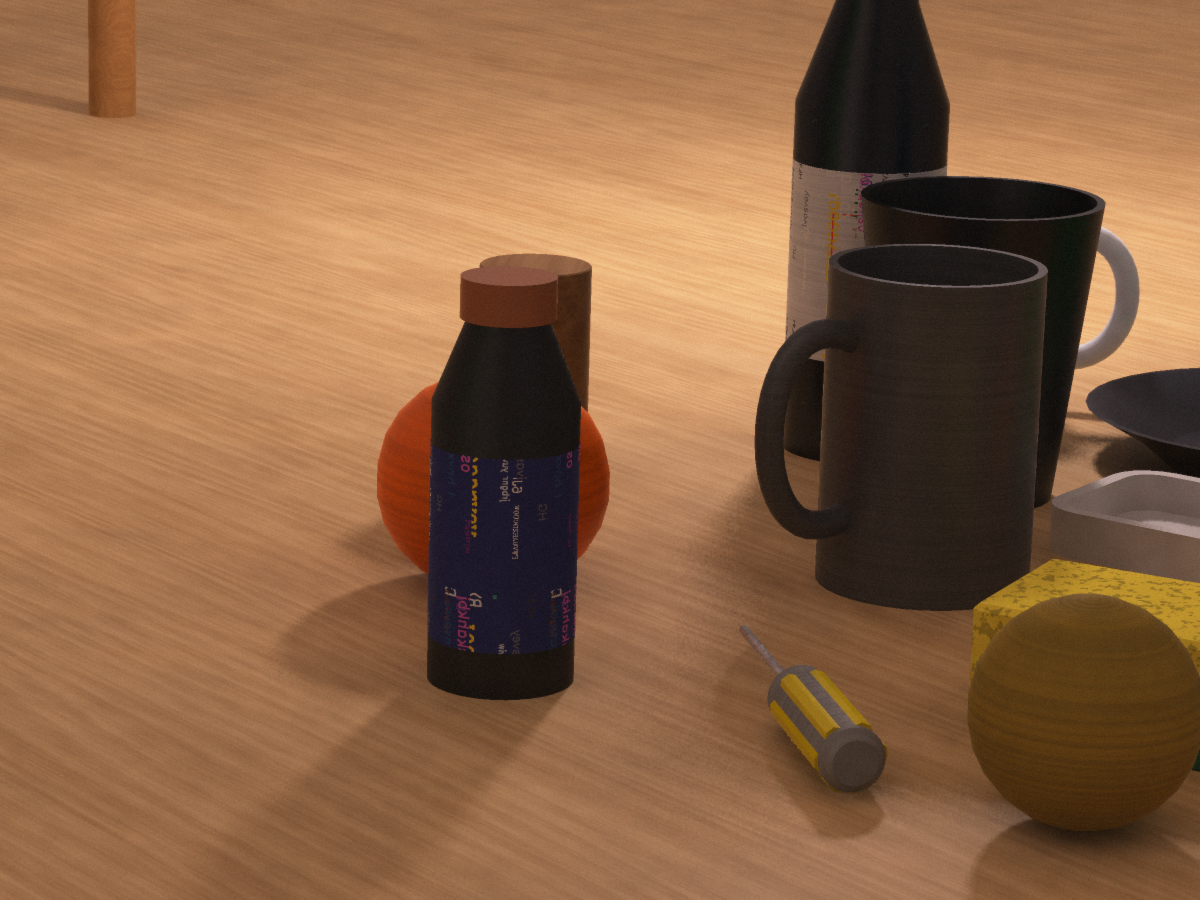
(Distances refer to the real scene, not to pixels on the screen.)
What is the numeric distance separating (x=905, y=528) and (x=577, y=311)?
18.7 centimetres

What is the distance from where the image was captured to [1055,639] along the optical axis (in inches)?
40.14

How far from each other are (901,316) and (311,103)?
108.0 cm

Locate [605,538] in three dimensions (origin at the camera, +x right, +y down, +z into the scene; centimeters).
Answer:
(0.2, 3.2, 132.7)

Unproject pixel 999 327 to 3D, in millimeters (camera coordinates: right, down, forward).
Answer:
(133, -41, 1232)

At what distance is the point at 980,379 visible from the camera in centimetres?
123.3

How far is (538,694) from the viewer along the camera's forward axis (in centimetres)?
114.8

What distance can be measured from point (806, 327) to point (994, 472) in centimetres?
8.1

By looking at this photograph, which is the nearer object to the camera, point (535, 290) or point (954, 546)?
point (535, 290)

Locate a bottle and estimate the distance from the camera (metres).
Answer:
(504,495), 1.128 metres

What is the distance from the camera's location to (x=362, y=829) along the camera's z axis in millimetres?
1030

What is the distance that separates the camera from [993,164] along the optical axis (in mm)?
2115

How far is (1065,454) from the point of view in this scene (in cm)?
146.5

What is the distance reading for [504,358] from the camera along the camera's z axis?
3.690ft

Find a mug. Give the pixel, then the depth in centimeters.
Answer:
(917,424), 123.6 centimeters

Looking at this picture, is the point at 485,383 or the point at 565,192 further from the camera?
the point at 565,192

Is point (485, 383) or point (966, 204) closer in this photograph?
point (485, 383)

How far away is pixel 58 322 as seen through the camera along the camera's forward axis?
164.6cm

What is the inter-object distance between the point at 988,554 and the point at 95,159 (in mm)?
919
